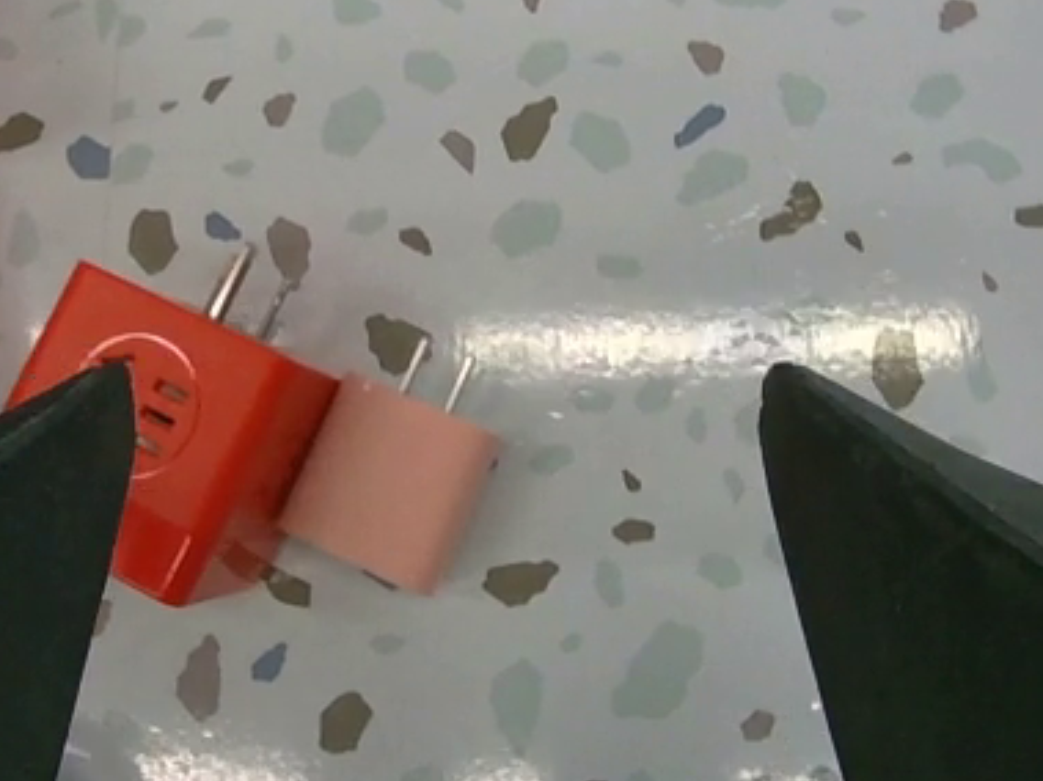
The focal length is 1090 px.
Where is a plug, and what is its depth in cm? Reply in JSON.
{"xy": [392, 474], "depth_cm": 25.6}
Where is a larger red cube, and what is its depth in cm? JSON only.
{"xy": [171, 438], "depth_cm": 23.4}
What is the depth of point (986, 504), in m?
0.094
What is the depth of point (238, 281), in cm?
30.0
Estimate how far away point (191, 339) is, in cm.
23.8
